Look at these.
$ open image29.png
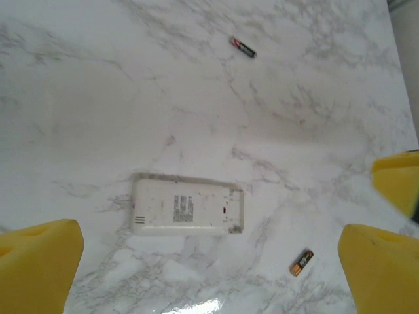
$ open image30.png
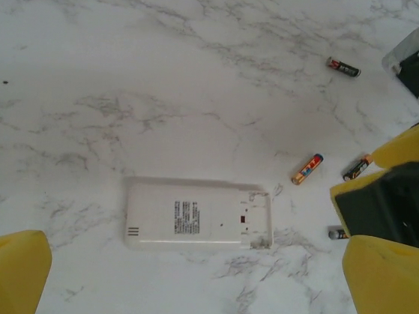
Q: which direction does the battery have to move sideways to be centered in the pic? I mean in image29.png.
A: left
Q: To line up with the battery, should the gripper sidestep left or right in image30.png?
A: right
